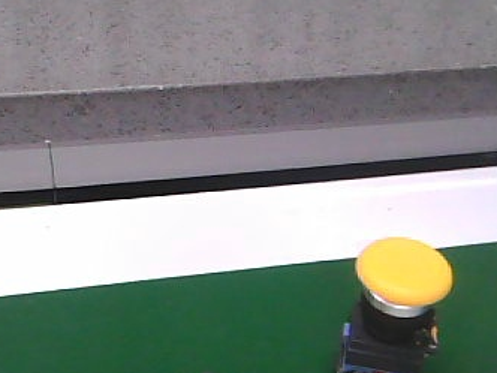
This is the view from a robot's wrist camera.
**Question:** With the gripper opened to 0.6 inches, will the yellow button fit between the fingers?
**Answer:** No.

